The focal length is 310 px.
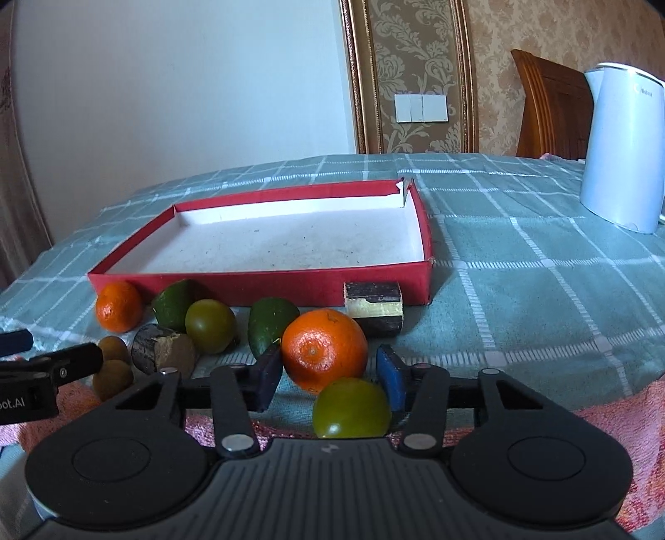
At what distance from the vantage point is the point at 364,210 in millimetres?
358

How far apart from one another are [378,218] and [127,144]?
946 mm

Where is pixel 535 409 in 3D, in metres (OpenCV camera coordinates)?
(0.055, 0.035, 0.064)

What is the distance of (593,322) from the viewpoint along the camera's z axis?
0.17 m

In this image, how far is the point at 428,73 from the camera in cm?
76.5

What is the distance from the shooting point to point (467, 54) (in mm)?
737

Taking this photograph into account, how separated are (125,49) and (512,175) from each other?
3.805 ft

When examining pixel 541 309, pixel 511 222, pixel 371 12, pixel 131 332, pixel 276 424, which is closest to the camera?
pixel 276 424

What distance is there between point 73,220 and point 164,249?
0.97m

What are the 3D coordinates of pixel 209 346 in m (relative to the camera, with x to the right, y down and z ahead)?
(-0.074, 0.043, 0.179)

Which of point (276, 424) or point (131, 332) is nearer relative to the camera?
point (276, 424)

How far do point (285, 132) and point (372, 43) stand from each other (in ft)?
1.27

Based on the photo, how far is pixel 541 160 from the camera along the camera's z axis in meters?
0.58

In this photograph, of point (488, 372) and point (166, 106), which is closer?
point (488, 372)

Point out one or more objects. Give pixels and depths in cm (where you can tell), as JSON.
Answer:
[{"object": "white kettle", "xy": [624, 146]}, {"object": "red tray", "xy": [249, 285], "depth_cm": 21.3}, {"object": "green tomato", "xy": [351, 409], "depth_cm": 10.8}, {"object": "avocado", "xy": [268, 322], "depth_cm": 17.7}]

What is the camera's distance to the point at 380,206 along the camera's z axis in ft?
1.18

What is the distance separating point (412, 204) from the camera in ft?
1.03

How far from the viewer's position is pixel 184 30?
2.159ft
